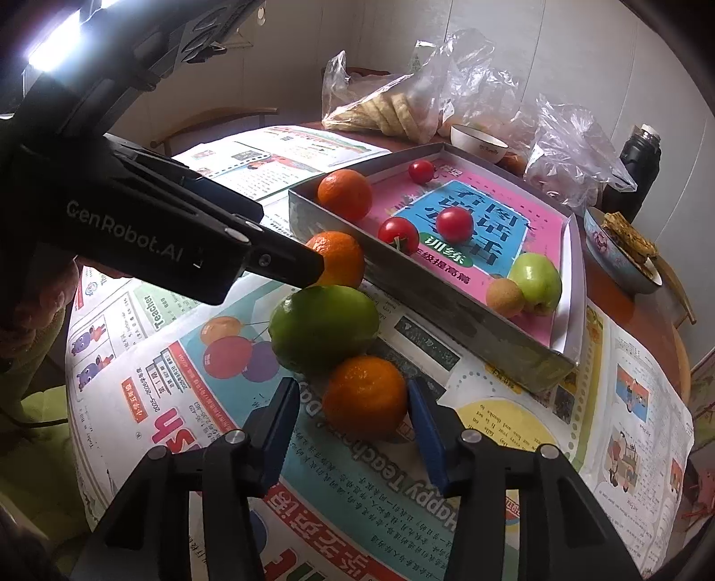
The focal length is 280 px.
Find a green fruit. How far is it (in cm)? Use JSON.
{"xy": [318, 327], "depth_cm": 11.6}
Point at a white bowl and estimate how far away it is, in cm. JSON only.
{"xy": [470, 140], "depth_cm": 37.1}
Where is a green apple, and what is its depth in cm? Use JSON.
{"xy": [535, 273], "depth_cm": 15.2}
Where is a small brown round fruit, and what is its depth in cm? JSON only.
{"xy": [505, 297], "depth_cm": 15.2}
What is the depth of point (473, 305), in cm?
13.5
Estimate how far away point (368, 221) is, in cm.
21.9
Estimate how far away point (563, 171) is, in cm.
30.1
